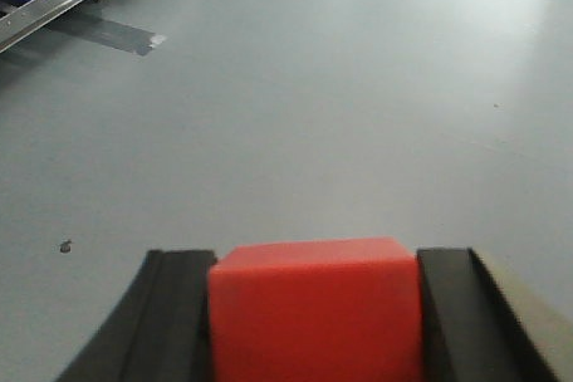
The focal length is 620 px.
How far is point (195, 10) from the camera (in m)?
2.241
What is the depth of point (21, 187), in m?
1.529
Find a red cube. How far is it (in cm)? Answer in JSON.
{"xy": [317, 319], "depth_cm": 9.9}
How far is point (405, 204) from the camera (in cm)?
149.7
